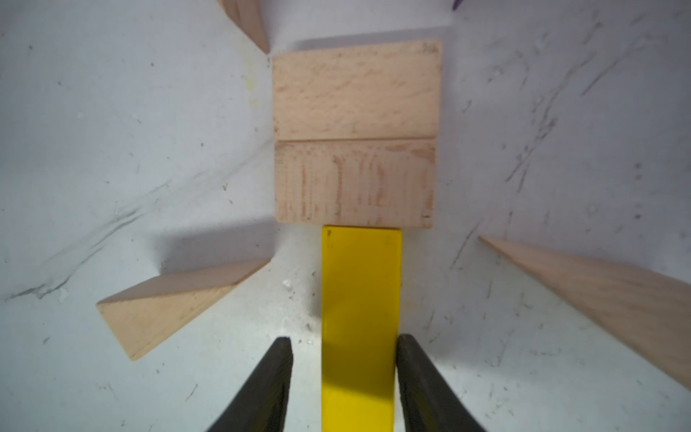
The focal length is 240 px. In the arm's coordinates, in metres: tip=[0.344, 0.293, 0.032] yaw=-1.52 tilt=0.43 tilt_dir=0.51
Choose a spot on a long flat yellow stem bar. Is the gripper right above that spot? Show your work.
Long flat yellow stem bar: at (360, 299)
Going straight down, the gripper lands at: (342, 350)
Gap right in the picture: about 0.007 m
Gap up in the picture: about 0.021 m
Picture right, in the arm's axes = (cos(yaw), sin(yaw)) = (cos(-1.52), sin(-1.52)) = (0.051, -0.999)
Picture up, in the arm's axes = (-sin(yaw), cos(yaw)) = (0.999, 0.051)
Move = gap right * picture right + gap up * picture up = 0.007 * (0.051, -0.999) + 0.021 * (0.999, 0.051) = (0.021, -0.006) m
Goal = tip + move = (0.344, 0.293) + (0.021, -0.006) = (0.365, 0.287) m
Length of the move = sqrt(0.021^2 + (-0.006)^2) = 0.022 m
Lined up (within 0.02 m)? 0.022 >= 0.02, so no
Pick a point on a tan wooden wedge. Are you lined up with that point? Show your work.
Tan wooden wedge: at (168, 303)
Going straight down, the gripper lands at: (342, 350)
Gap right in the picture: about -0.064 m
Gap up in the picture: about 0.017 m
Picture right, in the arm's axes = (cos(yaw), sin(yaw)) = (cos(-1.52), sin(-1.52)) = (0.051, -0.999)
Picture up, in the arm's axes = (-sin(yaw), cos(yaw)) = (0.999, 0.051)
Move = gap right * picture right + gap up * picture up = -0.064 * (0.051, -0.999) + 0.017 * (0.999, 0.051) = (0.014, 0.065) m
Goal = tip + move = (0.344, 0.293) + (0.014, 0.065) = (0.358, 0.358) m
Length of the move = sqrt(0.014^2 + 0.065^2) = 0.066 m
Lined up (within 0.02 m)? 0.066 >= 0.02, so no
